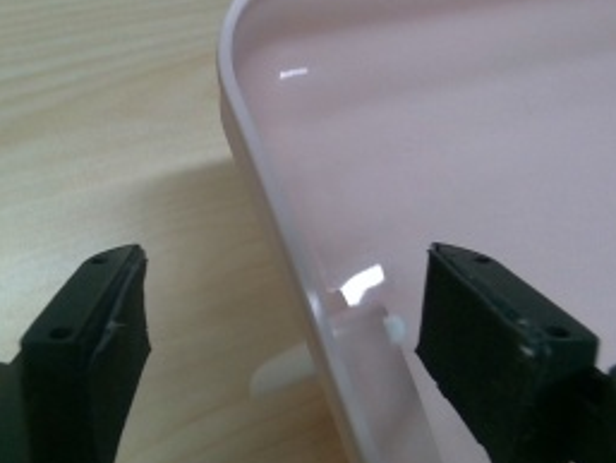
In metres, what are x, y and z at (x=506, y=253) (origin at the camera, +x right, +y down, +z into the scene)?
(0.068, 0.008, 0.192)

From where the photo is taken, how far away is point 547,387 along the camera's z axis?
0.251ft

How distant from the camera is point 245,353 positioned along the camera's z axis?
0.199 m

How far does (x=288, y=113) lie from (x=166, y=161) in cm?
5.7

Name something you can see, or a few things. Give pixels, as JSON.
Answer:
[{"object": "pink lid", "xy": [504, 142]}]

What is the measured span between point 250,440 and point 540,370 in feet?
0.470

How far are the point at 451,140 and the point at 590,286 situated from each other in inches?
2.87

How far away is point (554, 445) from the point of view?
8.0cm

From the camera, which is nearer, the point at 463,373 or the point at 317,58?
the point at 463,373

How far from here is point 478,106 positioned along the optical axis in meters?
0.201

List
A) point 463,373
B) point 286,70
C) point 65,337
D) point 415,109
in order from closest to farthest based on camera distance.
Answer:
point 65,337, point 463,373, point 286,70, point 415,109

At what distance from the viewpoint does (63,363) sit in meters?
0.063

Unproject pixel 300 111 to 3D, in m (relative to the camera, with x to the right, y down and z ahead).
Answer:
(-0.003, -0.039, 0.173)

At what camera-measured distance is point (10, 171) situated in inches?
6.88

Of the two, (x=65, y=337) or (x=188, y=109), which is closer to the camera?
(x=65, y=337)

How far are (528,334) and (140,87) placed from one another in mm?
171

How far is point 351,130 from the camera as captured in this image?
0.180 meters

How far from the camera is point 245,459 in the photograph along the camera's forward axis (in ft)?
0.630
